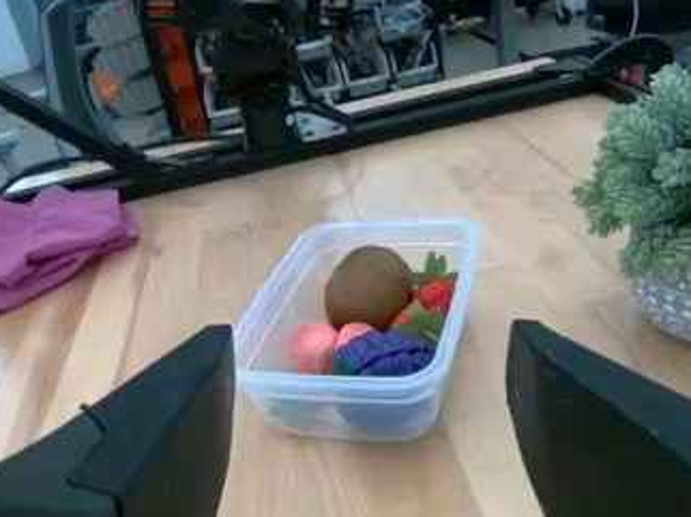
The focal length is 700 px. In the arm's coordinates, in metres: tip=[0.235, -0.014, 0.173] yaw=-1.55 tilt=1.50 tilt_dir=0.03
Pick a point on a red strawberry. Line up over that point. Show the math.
Red strawberry: pixel (434, 292)
Where the gripper would land: below the picture
Offset right in the picture ≈ 0.037 m
Offset up in the picture ≈ 0.280 m
Picture right, in the arm's axes = (cos(yaw), sin(yaw)) = (cos(-1.55), sin(-1.55)) = (0.021, -1.000)
Picture up, in the arm's axes = (-sin(yaw), cos(yaw)) = (1.000, 0.021)
Move = offset right · picture right + offset up · picture up = 0.037 · (0.021, -1.000) + 0.280 · (1.000, 0.021) = (0.281, -0.031) m
Target = tip + move = (0.235, -0.014) + (0.281, -0.031) = (0.516, -0.045) m
Distance to move = √(0.281² + (-0.031)²) = 0.283 m
Lined up before moving (within 0.02 m)? 0.283 ≥ 0.02, so no
